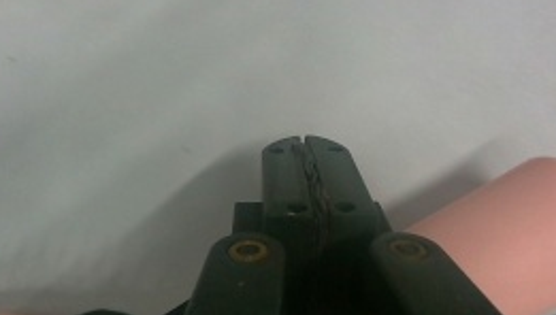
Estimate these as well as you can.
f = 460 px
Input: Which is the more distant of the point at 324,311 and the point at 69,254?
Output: The point at 69,254
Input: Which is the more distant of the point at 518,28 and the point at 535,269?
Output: The point at 518,28
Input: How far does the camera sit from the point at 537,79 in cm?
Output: 13.0 centimeters
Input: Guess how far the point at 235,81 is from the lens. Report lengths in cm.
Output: 12.1 centimeters
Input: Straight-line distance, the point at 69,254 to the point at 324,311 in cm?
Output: 6.7 centimeters
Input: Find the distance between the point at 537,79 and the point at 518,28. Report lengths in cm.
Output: 1.6 centimeters
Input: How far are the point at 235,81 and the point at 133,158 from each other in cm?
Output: 3.3 centimeters
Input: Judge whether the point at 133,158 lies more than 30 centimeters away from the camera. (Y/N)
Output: N
